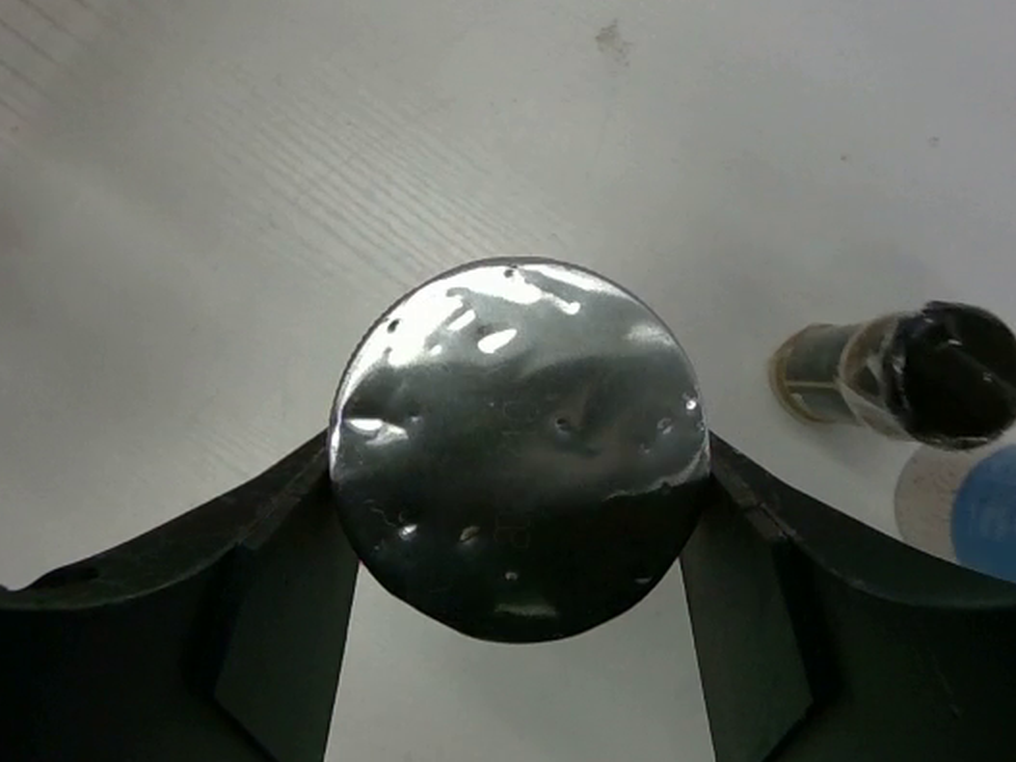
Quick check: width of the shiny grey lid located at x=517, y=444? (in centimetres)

approx. 5.6 centimetres

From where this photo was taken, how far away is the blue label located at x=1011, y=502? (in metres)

approx. 0.242 metres

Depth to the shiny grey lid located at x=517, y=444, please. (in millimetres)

approx. 111 millimetres

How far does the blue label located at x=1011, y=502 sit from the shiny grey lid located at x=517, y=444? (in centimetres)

approx. 21.0 centimetres

